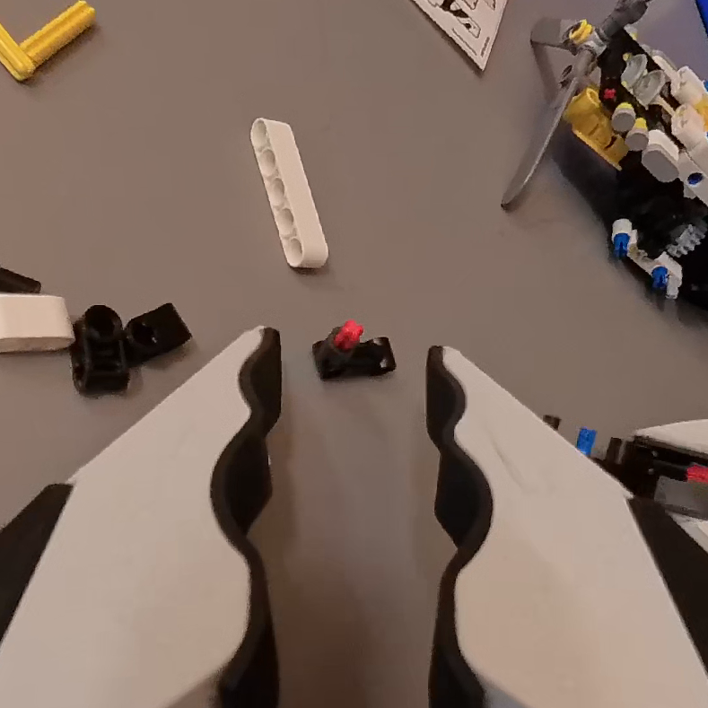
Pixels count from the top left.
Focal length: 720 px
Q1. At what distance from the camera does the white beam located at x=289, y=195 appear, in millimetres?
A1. Close to 180 millimetres.

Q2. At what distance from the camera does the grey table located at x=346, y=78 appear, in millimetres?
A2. Close to 225 millimetres.

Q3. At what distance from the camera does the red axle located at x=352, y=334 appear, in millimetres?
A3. Close to 164 millimetres.

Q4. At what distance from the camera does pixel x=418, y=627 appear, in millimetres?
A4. Close to 164 millimetres.

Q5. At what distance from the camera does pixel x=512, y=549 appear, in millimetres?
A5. Close to 83 millimetres.

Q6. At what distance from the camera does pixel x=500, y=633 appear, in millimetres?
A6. Close to 72 millimetres.

